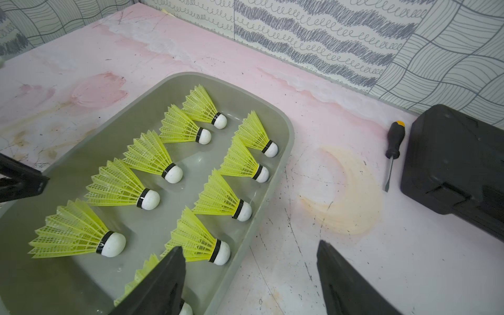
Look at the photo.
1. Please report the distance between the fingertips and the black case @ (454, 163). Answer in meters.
0.351 m
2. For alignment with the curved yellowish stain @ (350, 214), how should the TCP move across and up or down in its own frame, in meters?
0.159 m to the right, then 0.118 m down
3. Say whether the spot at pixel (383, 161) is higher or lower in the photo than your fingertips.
higher
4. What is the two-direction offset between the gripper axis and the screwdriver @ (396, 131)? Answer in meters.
0.287 m to the right, then 0.031 m down
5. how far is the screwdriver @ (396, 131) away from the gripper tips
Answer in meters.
0.395 m
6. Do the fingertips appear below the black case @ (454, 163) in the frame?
yes
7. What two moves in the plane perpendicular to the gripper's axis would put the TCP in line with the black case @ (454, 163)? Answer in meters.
0.305 m to the right, then 0.042 m down
